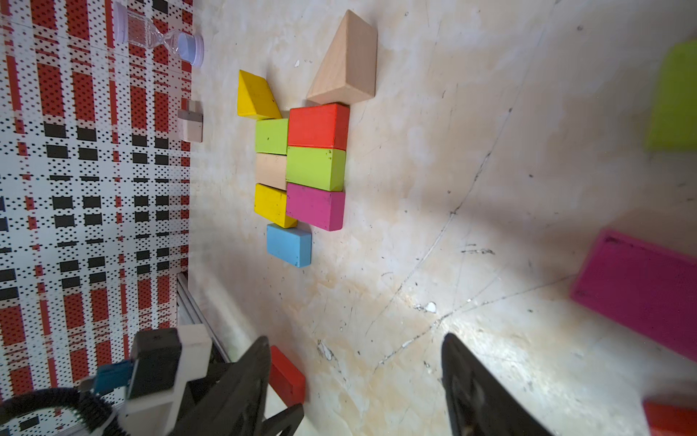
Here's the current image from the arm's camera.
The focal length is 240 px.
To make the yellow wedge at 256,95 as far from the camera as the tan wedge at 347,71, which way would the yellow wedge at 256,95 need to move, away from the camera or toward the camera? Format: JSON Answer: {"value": "toward the camera"}
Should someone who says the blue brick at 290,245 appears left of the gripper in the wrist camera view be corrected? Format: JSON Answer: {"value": "no"}
